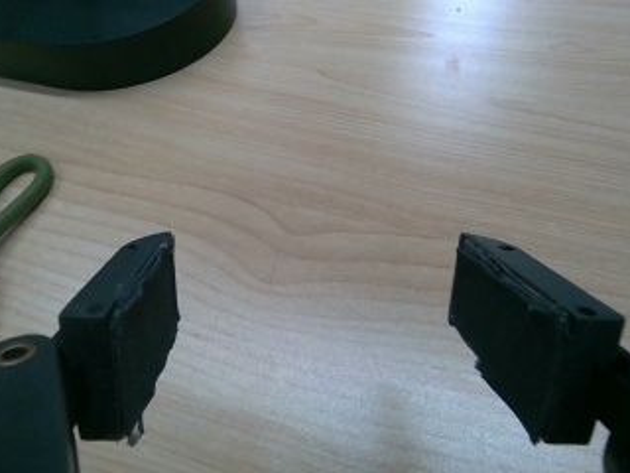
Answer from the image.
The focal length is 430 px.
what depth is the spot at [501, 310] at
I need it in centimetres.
8.5
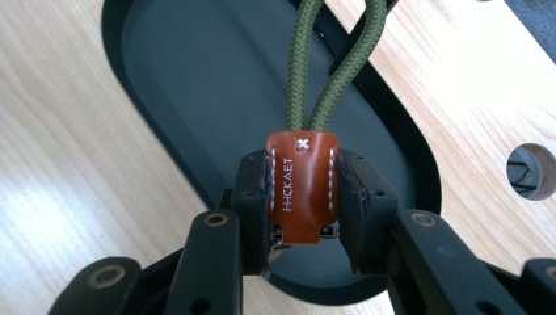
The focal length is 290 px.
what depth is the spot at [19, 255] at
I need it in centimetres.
20.1
